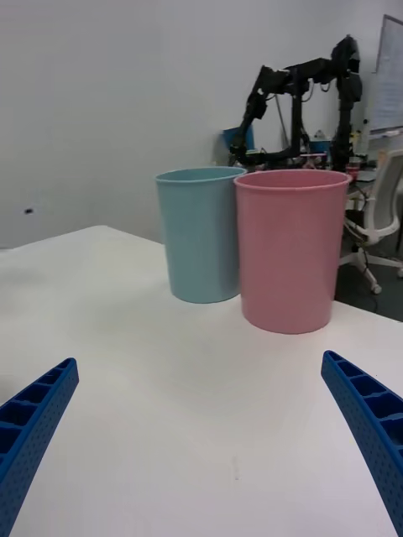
<question>Can the hand, opened 9 centimeters, get around the pink bin at (290, 237)?</question>
<answer>no</answer>
<question>Nearer to camera: the pink bin at (290, 237), or the light blue bin at (199, 216)? Tell me briefly.</question>
<answer>The pink bin is the nearer one.</answer>
<question>Whats the length of the pink bin at (290, 237)
Tell me briefly.</question>
<answer>26.7 centimeters or so.</answer>
